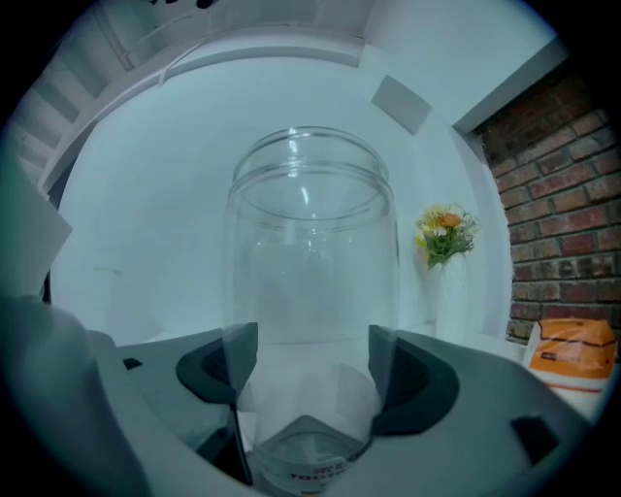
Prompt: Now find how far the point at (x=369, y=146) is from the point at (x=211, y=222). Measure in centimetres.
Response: 50.4

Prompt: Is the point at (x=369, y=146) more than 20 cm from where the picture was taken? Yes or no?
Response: Yes

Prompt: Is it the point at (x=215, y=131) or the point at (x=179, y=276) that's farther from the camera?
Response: point at (x=215, y=131)

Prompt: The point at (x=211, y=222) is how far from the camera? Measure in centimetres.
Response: 30.7

